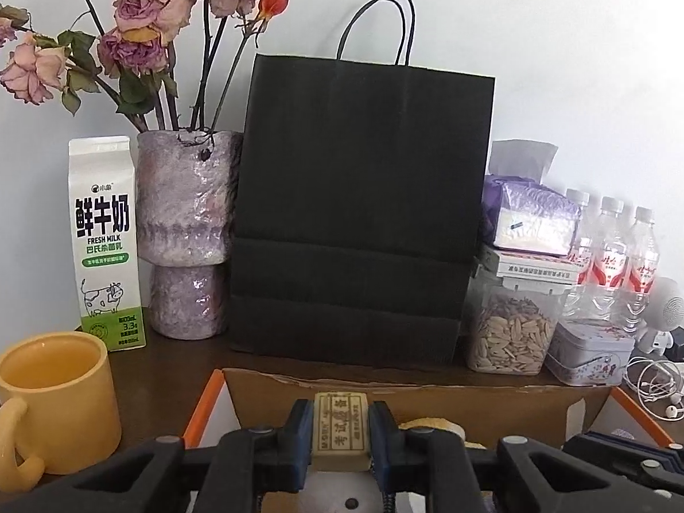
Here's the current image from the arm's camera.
### If I flick the yellow mug sideways toward whichever left-or-right border of the image is farthest, does it go left or right?
Right

### If the gripper is at the image centre, which way, right or left, must it move in the image to get away from the milk carton at pixel <101, 175>?
Right

### Which way should the gripper drift, left or right, to steer clear of the cardboard box at pixel <237, 397>?
Right

